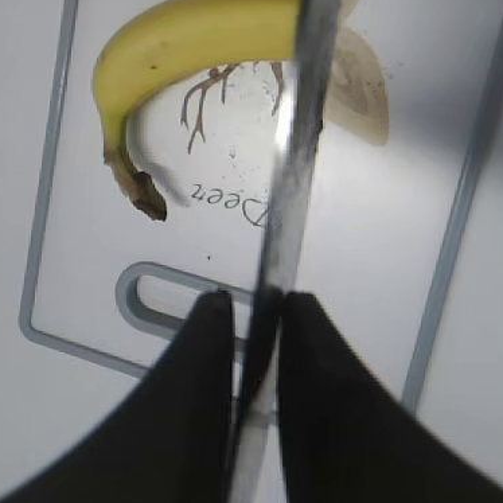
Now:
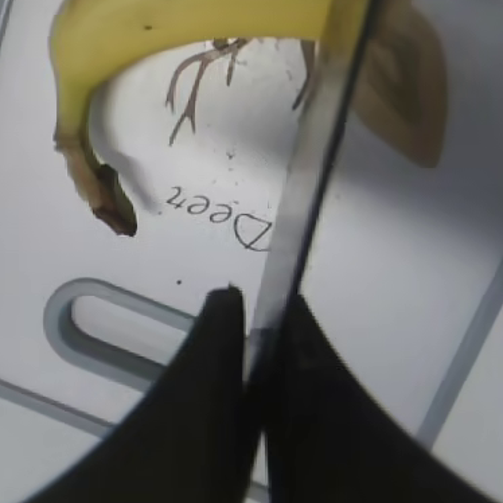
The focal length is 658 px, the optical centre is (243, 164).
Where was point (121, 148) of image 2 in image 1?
[154, 160]
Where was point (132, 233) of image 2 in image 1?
[164, 218]
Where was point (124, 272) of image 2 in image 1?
[167, 254]
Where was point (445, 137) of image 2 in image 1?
[390, 121]
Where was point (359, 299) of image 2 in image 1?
[345, 256]
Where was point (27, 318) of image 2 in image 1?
[103, 296]
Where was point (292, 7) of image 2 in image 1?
[248, 39]
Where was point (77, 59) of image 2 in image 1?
[111, 96]
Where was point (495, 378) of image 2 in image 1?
[467, 313]
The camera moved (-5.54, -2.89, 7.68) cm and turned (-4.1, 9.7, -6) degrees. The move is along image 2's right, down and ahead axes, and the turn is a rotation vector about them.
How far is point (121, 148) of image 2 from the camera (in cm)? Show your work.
Match in image 1: (154, 160)
Lens distortion: small
Without the rotation = (154, 160) rotated by (4.1, -9.7, 6) degrees = (40, 96)
Shift in x = 40 − 121 = -81 px
Pixels from centre = 40 − 243 = -203 px
Depth = (focal length × move right − pixels from centre × move ahead) ÷ shift = (658 × (-5.54) − (-203) × 7.68) ÷ (-81) = (-3645.32 − (-1559.04)) ÷ (-81) = -2086.28 ÷ (-81) = 25.8 cm
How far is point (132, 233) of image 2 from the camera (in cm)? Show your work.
Match in image 1: (164, 218)
Lens distortion: small
Without the rotation = (164, 218) rotated by (4.1, -9.7, 6) degrees = (45, 157)
Shift in x = 45 − 132 = -87 px
Pixels from centre = 45 − 243 = -198 px
Depth = (focal length × move right − pixels from centre × move ahead) ÷ shift = (658 × (-5.54) − (-198) × 7.68) ÷ (-87) = (-3645.32 − (-1520.64)) ÷ (-87) = -2124.68 ÷ (-87) = 24.4 cm
